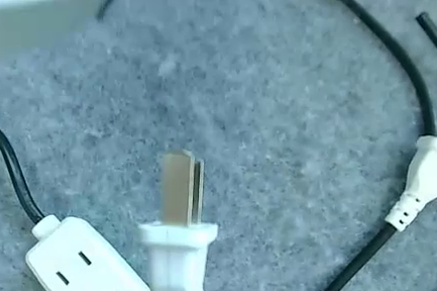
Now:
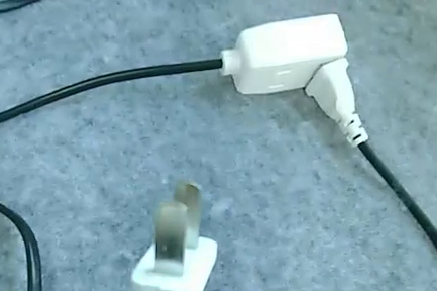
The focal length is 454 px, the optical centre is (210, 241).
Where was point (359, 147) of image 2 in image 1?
out of view
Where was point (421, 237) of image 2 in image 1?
[378, 47]
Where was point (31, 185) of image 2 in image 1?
out of view
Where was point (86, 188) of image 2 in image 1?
[40, 80]
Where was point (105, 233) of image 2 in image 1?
[68, 118]
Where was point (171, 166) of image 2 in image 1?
[113, 34]
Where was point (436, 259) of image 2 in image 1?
[394, 67]
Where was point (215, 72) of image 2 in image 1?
out of view
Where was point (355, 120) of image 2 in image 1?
out of view
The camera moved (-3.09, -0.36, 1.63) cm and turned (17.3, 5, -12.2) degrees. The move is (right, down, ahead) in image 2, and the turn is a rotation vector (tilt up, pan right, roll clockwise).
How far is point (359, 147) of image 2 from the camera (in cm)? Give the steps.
Match in image 1: out of view, so can't triangulate
Depth ~ 21.7 cm
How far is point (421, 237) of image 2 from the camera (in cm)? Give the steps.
Match in image 1: (378, 47)
Lens distortion: small
Corrected for the turn = (378, 47) rotated by (-17.3, -5, 12.2) degrees = (345, 228)
Disparity in x = 345 - 421 = -76 px
Pixels from centre = 345 - 210 = 135 px
Depth = (focal length * move right - pixels from centre * move ahead) / disparity = (454 * (-3.09) - 135 * 1.63) / (-76) = (-1402.86 - 220.05) / (-76) = -1622.91 / (-76) = 21.4 cm
